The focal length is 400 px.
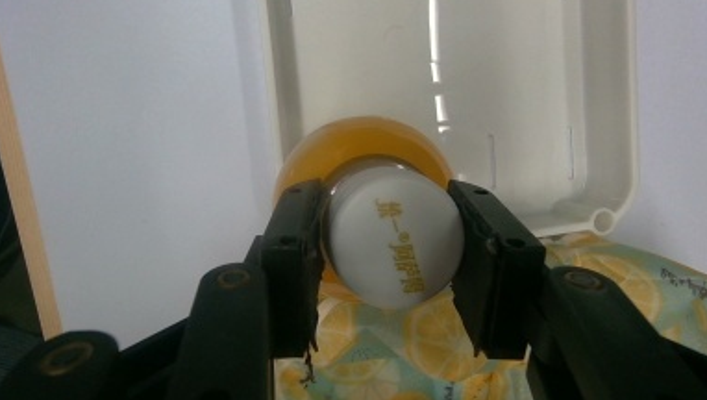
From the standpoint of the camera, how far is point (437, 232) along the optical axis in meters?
0.092

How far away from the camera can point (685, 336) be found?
0.775ft

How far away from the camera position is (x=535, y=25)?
256 millimetres

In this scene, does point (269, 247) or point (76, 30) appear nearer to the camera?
point (269, 247)

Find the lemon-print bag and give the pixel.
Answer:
(396, 363)

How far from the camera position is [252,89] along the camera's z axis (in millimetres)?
238

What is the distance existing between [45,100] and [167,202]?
0.290 feet

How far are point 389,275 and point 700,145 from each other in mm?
307

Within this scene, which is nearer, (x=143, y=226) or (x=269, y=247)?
(x=269, y=247)

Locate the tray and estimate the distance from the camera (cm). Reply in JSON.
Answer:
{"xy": [526, 86], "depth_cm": 25.9}

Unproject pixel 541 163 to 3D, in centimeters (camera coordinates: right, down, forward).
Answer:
(12.3, -2.4, 26.6)

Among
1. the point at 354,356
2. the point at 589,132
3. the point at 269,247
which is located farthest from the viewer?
the point at 589,132

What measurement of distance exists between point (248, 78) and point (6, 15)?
13.5 cm

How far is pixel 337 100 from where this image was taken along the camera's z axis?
245mm

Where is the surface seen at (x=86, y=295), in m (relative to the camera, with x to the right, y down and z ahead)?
(-0.162, 0.058, 0.239)

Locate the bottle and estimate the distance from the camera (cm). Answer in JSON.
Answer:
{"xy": [359, 139], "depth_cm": 12.8}

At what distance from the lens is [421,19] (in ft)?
0.807

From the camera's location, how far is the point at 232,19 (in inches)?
9.14

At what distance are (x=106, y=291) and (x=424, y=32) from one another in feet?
0.823

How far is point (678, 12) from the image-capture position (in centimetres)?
27.0
